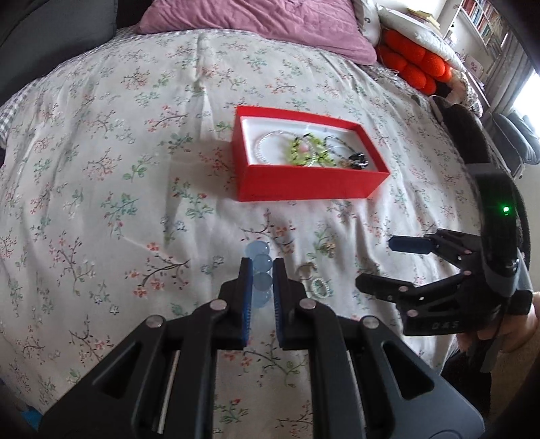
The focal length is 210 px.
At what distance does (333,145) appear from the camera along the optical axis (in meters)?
0.248

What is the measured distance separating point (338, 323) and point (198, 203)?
0.557ft

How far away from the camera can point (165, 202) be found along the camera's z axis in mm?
190

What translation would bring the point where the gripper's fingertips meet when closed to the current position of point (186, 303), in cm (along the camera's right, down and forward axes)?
(-6.3, 4.2, 2.6)

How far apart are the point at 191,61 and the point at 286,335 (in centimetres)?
41.0

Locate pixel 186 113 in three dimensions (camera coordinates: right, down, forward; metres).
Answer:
(-0.104, -0.137, 0.252)

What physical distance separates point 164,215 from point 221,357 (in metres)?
0.138

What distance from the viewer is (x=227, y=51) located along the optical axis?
1.036 ft

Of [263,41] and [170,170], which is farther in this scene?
[263,41]

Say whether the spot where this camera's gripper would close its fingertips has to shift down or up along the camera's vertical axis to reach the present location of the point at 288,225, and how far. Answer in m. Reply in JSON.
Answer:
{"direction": "up", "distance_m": 0.022}

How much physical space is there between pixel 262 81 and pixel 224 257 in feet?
1.012

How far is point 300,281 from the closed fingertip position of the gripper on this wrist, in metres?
0.079

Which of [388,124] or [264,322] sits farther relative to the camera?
[388,124]

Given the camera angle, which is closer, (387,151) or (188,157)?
(188,157)

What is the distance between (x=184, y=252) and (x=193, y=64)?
0.324m

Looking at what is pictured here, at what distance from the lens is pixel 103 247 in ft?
0.506

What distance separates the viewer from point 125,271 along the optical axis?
0.494 feet

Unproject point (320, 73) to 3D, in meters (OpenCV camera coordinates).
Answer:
(0.130, -0.308, 0.370)

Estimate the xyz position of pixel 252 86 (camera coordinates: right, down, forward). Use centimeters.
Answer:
(-1.5, -21.6, 31.0)

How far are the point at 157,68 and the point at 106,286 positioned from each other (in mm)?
352

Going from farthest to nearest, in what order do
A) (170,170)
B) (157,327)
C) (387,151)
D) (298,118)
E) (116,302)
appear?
1. (387,151)
2. (298,118)
3. (170,170)
4. (116,302)
5. (157,327)

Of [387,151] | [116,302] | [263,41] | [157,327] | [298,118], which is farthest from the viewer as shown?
[263,41]

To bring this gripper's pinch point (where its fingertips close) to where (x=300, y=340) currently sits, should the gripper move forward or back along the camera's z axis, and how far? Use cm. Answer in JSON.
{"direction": "back", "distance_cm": 6.4}

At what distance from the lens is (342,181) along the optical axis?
8.39 inches

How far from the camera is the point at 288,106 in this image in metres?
0.307

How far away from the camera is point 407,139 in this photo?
37.9 cm

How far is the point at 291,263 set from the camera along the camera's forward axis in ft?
0.648
